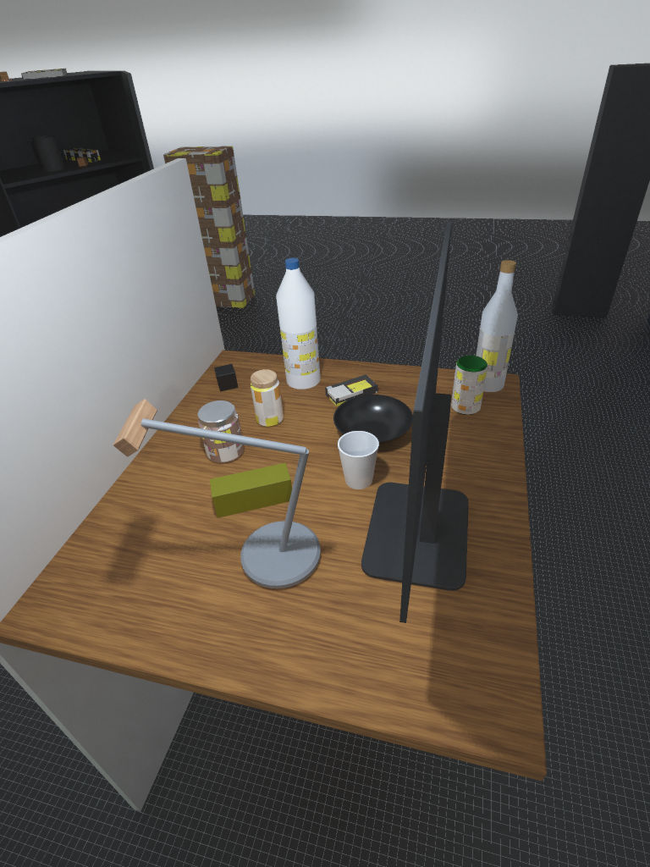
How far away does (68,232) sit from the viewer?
0.848 metres

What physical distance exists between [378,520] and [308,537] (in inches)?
5.18

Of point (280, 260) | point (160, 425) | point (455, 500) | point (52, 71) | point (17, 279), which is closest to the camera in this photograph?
point (160, 425)

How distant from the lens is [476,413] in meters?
1.157

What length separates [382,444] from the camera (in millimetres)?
1043

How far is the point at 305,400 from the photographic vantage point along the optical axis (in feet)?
4.051

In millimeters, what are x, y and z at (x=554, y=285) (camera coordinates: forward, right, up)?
(3679, 1670, 1073)

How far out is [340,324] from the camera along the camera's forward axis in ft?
11.107

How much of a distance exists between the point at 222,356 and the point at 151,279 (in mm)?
370

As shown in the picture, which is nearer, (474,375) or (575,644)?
(474,375)

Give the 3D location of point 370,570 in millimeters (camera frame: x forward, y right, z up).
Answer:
(828, 74, -224)

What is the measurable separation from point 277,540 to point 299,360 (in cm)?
50.2

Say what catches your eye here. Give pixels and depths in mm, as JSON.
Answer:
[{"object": "box", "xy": [350, 389], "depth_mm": 1220}, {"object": "monitor", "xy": [391, 498], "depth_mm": 951}]

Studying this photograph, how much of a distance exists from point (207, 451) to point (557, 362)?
95.56 inches

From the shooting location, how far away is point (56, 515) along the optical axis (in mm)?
894

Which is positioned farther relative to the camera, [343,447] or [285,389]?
[285,389]

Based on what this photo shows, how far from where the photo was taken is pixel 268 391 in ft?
3.600

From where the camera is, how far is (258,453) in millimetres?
1090
